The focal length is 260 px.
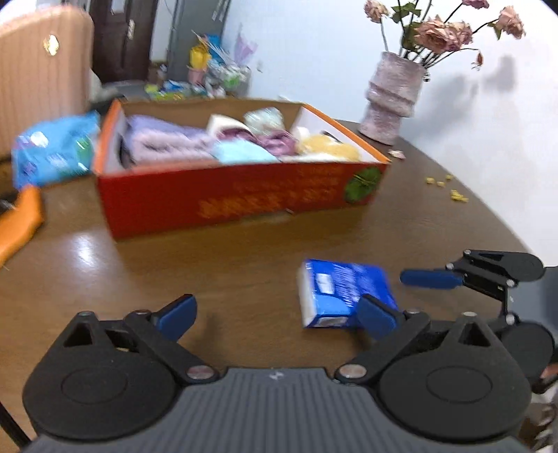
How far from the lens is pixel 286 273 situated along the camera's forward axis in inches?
8.80

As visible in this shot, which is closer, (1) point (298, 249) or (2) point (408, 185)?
(1) point (298, 249)

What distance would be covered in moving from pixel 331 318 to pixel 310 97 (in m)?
1.252

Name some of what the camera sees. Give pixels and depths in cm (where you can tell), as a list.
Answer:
- purple towel (164,143): 25.1 cm
- box (237,206): 23.9 cm
- blue packet (52,153)
- orange band (21,223)
- pack (344,293): 18.8 cm

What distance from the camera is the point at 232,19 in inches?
74.52

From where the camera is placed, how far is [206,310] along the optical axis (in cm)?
17.9

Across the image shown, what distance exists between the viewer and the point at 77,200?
0.223 meters

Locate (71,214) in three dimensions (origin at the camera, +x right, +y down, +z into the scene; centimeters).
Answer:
(-21.3, -1.9, 20.7)

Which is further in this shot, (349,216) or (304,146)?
(304,146)

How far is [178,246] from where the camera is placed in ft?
0.710

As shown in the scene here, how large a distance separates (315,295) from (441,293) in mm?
173

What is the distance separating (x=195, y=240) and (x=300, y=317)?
11.3 cm

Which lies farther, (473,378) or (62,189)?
(62,189)

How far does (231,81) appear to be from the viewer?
1634 mm

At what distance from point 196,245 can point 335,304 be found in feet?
0.418

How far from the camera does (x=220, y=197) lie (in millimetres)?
222

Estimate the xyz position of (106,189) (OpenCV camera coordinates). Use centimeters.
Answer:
(-13.1, -3.3, 16.7)

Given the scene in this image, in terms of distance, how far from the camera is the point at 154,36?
9.503 ft
